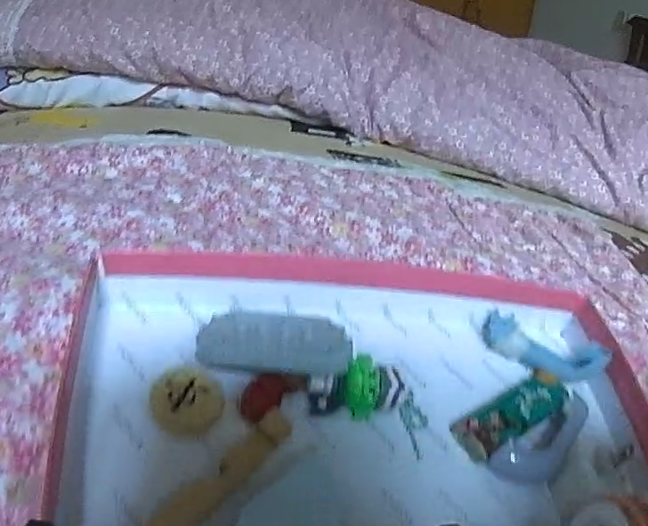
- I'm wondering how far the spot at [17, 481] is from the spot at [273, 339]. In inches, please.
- I'd say 4.9 inches.
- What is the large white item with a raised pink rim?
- It is a shallow box or box lid holding several small objects.
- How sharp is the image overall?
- Somewhat blurry and grainy.
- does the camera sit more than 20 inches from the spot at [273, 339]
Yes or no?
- No
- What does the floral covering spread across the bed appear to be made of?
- Woven fabric.
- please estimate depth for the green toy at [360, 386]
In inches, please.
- Roughly 8.9 inches.
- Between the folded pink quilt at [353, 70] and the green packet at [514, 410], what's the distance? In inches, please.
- About 22.1 inches apart.
